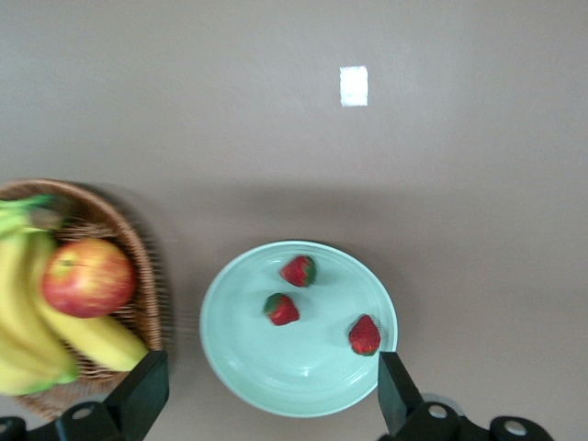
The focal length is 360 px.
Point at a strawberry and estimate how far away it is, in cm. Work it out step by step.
Pixel: (364, 334)
Edge pixels: (355, 352), (374, 324)
Size in pixels = √((374 - 355)² + (352 - 324)²) = 34 px
Physical size ≈ 3.4 cm
Depth = focal length × physical size / size in pixels = 360 × 3.4 / 34 = 36.0 cm
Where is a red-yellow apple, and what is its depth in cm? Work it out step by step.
Pixel: (88, 277)
Edge pixels: (88, 238), (88, 317)
Size in pixels = 317 - 238 = 79 px
Physical size ≈ 7.2 cm
Depth = focal length × physical size / size in pixels = 360 × 7.2 / 79 = 32.8 cm
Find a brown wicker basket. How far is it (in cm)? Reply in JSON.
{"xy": [98, 218], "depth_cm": 35.5}
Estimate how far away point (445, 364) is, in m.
0.384
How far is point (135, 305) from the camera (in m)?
0.380
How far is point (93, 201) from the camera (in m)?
0.332
